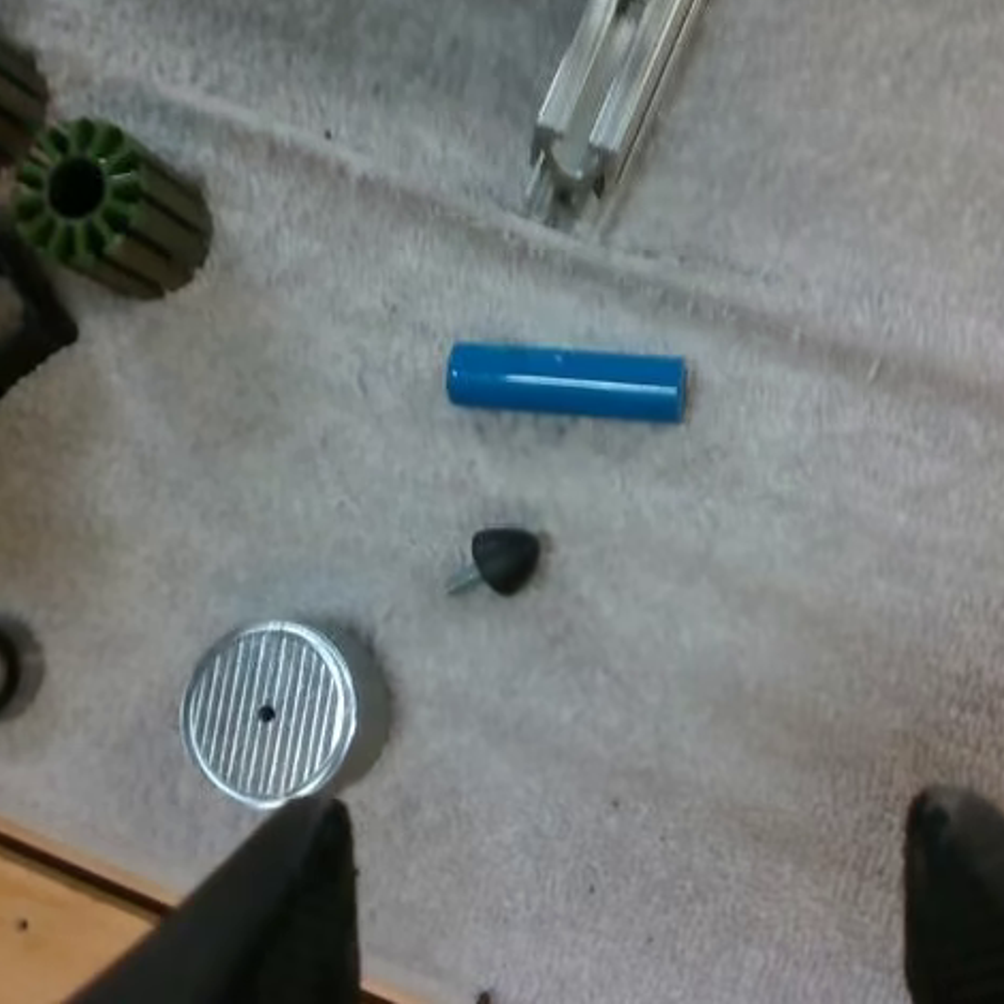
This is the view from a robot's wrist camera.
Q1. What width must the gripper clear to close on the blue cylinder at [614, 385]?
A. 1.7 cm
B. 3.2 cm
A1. A.

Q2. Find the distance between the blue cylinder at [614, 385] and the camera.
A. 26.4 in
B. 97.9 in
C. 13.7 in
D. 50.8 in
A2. C.

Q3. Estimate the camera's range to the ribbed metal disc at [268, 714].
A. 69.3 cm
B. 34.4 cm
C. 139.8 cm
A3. B.

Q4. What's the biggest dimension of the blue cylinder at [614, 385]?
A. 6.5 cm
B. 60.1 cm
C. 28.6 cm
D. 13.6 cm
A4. A.

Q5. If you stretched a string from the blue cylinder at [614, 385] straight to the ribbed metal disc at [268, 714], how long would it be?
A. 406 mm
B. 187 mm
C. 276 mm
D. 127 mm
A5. D.

